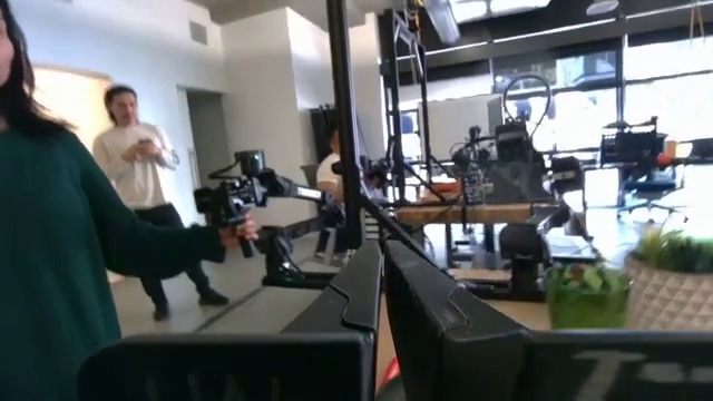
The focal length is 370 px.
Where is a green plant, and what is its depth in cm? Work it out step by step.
Location: (672, 251)
Endpoints: (671, 270), (675, 230)
Span in the image = sqrt((675 - 671)^2 + (270 - 230)^2) = 40 px
Real span: about 6.1 cm
Depth = focal length * real span / span in the image = 370 * 6.1 / 40 = 56.4 cm
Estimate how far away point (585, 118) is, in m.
4.73
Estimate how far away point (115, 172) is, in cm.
289.8
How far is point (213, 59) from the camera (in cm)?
498.9
